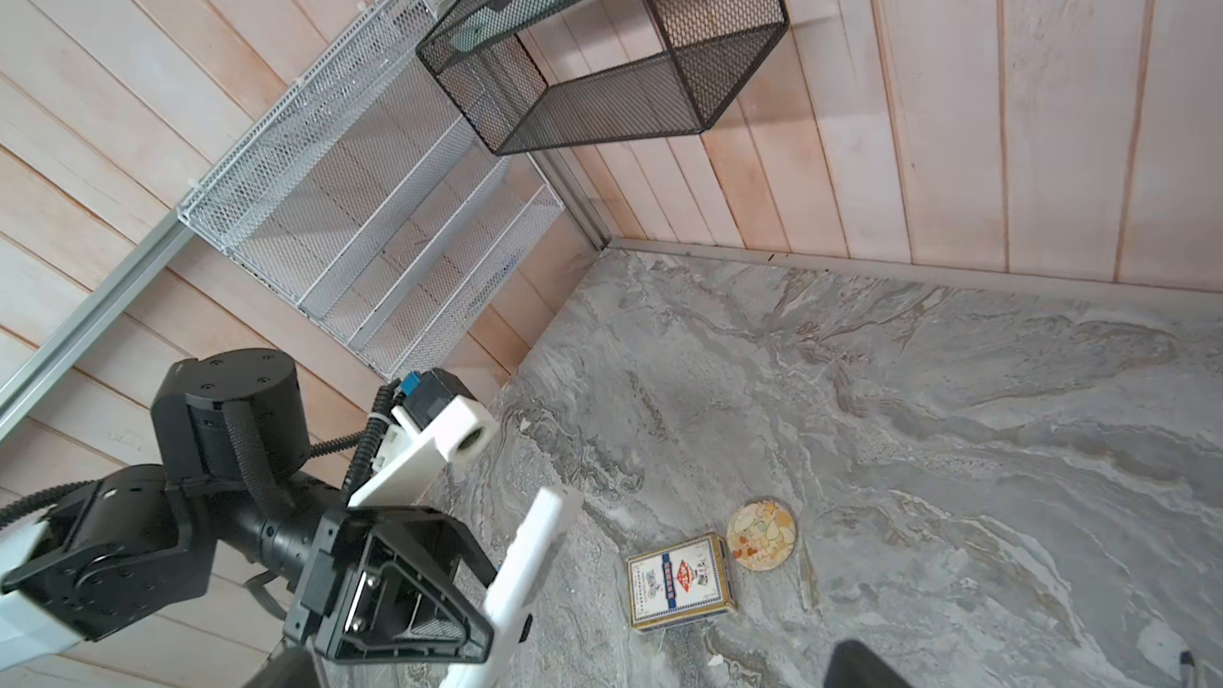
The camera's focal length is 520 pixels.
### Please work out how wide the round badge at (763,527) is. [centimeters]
5.7 cm

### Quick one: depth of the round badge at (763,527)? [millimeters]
436 mm

